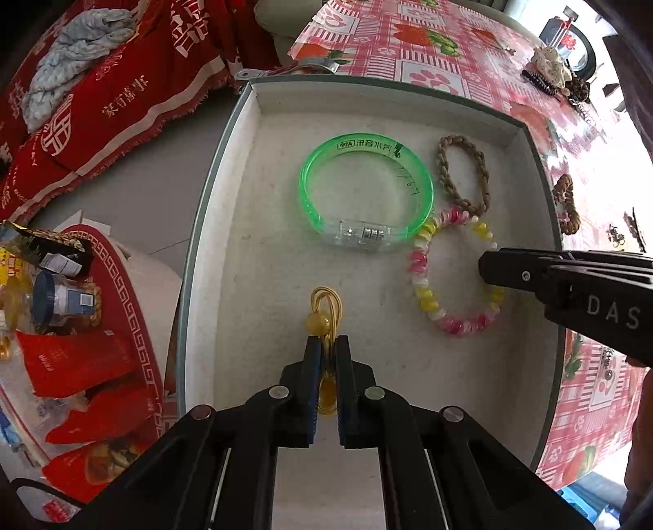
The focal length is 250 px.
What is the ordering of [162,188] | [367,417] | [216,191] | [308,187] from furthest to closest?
1. [162,188]
2. [308,187]
3. [216,191]
4. [367,417]

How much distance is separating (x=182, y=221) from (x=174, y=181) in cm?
18.0

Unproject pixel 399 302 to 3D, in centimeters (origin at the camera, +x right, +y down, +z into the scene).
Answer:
(3.8, 1.3, 13.1)

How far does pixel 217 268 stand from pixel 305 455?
0.388ft

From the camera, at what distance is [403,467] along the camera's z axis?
4.4cm

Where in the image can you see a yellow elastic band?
(323, 314)

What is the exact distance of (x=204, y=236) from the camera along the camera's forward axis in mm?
115

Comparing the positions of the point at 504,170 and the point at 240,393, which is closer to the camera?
the point at 240,393

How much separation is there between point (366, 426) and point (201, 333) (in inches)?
3.73

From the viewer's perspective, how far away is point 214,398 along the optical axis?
125 mm

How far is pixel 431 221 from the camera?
0.438 ft

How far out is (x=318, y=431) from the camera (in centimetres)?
12.0

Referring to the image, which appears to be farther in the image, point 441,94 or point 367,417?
point 441,94

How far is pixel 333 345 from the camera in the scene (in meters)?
0.116

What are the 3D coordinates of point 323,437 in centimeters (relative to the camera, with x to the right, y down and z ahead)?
(-0.3, 8.8, 11.9)

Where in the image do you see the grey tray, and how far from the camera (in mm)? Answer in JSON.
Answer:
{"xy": [212, 196], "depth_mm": 118}

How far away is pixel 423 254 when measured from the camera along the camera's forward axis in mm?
131

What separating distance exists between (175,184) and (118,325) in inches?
24.29

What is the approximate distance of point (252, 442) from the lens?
5.2 centimetres
